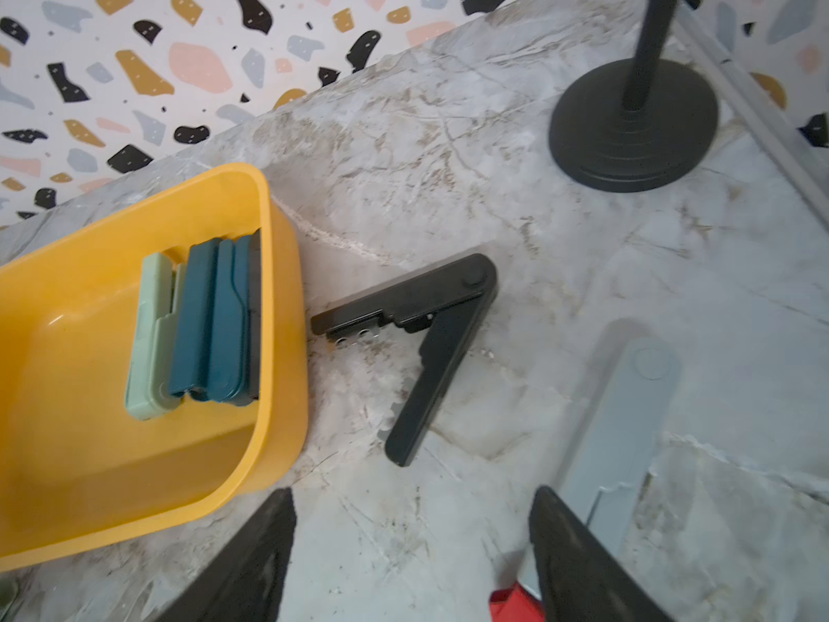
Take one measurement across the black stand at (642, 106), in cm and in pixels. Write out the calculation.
Physical size ≈ 10.9 cm
Edge pixels: (599, 67), (701, 160)
Apparent size = sqrt((701 - 599)^2 + (160 - 67)^2) = 138 px
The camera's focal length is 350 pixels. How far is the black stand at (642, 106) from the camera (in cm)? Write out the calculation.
Distance from the camera = focal length * physical size / apparent size = 350 * 10.9 / 138 = 27.6 cm
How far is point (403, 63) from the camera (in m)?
0.39
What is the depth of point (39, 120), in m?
0.42
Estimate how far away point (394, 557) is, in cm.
21.6
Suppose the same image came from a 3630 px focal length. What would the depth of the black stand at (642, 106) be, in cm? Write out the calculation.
Distance from the camera = focal length * physical size / apparent size = 3630 * 10.9 / 138 = 286.7 cm
